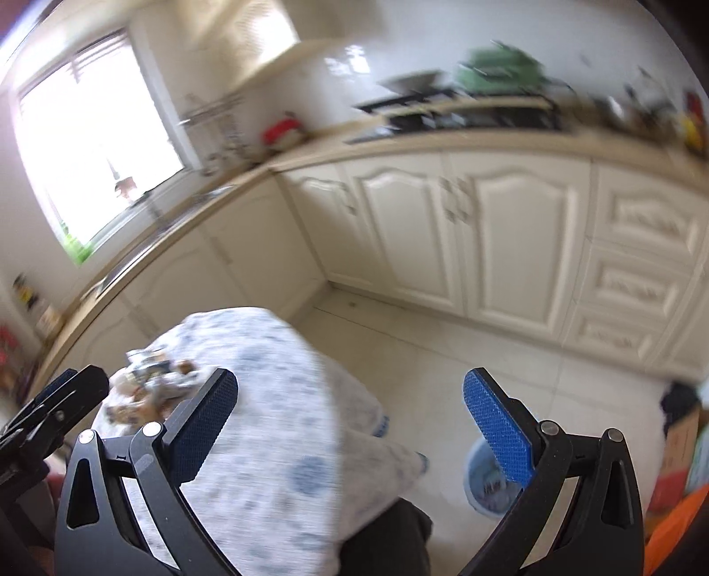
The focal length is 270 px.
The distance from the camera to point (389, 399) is 96.5 cm.
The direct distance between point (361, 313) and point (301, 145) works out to 100.8 cm.
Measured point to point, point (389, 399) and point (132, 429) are 86.5 cm apart.
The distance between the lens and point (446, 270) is 93.5 cm.
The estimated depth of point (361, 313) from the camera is 135.6 cm.
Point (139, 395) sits 30.7 cm from the camera.
